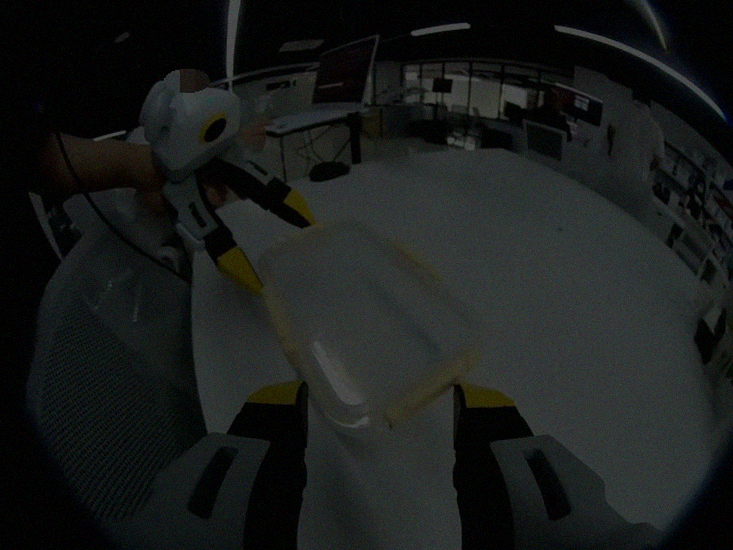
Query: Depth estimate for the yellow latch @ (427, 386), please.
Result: The yellow latch @ (427, 386) is at a depth of 4.4 inches.
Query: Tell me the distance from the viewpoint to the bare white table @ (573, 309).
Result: The bare white table @ (573, 309) has a depth from the camera of 8.7 inches.
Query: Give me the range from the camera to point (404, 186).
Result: Measured from the camera, point (404, 186) is 18.7 inches away.
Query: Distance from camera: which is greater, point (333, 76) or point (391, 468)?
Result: Between point (333, 76) and point (391, 468), the one lying at greater depth is point (333, 76).
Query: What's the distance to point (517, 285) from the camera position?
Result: From the viewpoint of this photo, point (517, 285) is 10.1 inches away.
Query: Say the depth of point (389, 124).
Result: The estimated depth of point (389, 124) from the camera is 162.8 inches.
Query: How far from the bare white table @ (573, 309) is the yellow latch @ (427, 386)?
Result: A straight line from the yellow latch @ (427, 386) to the bare white table @ (573, 309) would be 9.5 inches long.
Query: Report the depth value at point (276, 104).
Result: From the viewpoint of this photo, point (276, 104) is 156.1 inches away.
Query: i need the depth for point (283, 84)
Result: Point (283, 84) has a depth from the camera of 149.3 inches.
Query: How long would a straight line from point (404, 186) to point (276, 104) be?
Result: A straight line from point (404, 186) to point (276, 104) would be 216.5 inches long.
